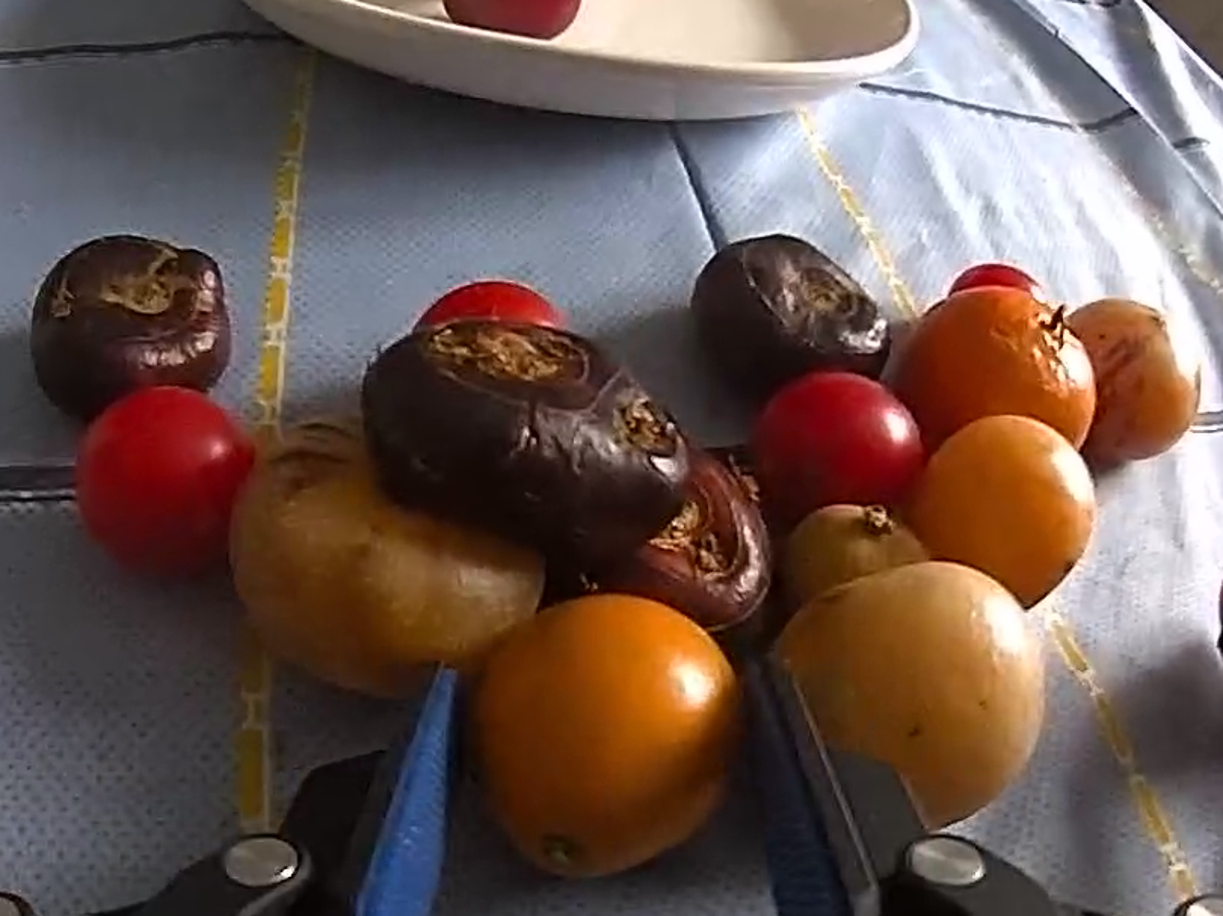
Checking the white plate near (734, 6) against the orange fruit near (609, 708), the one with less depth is the orange fruit.
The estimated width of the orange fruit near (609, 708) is 3 cm.
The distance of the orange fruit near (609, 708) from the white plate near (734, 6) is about 30 cm.
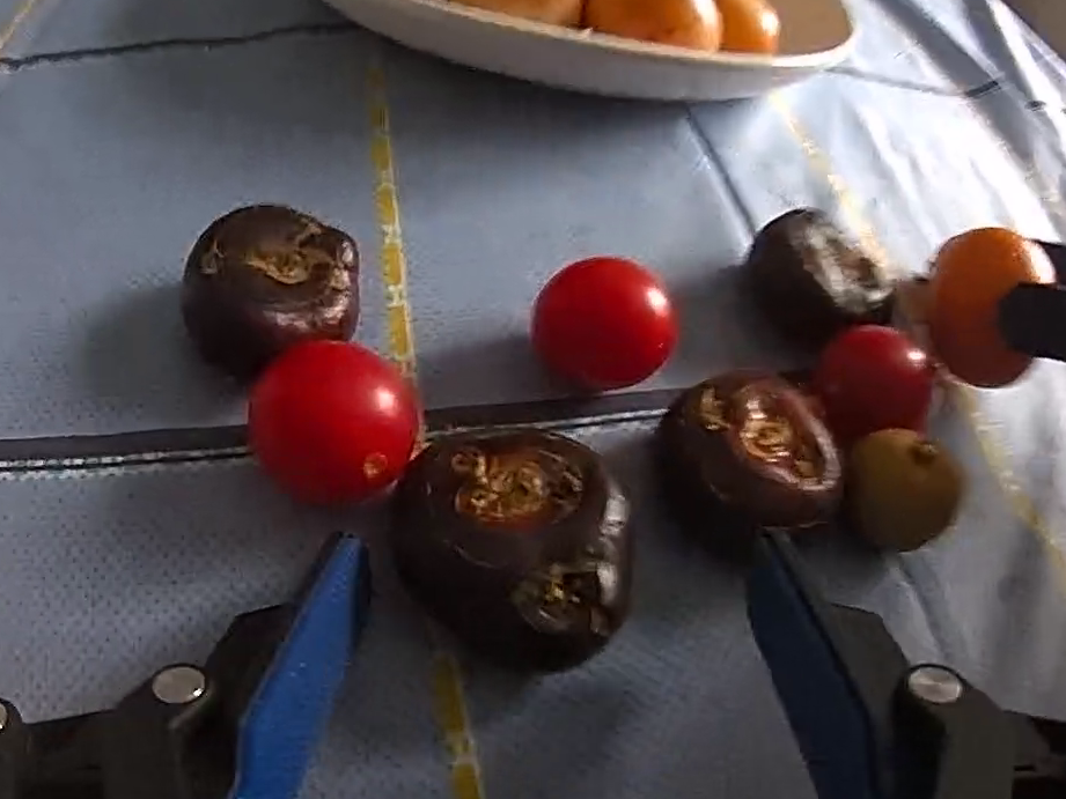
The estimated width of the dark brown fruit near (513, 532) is 4 cm.
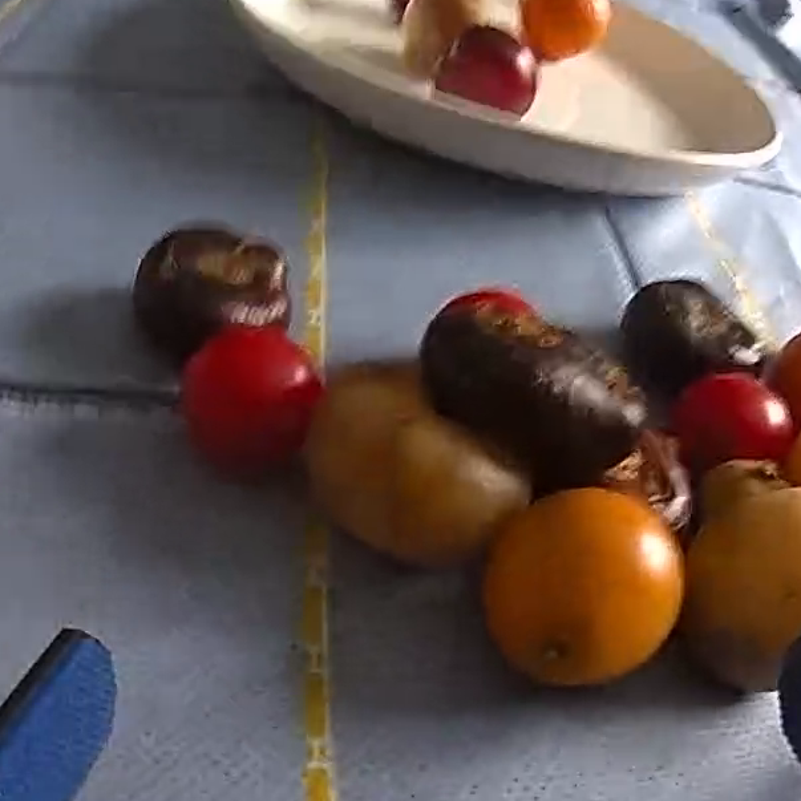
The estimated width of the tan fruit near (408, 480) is 3 cm.
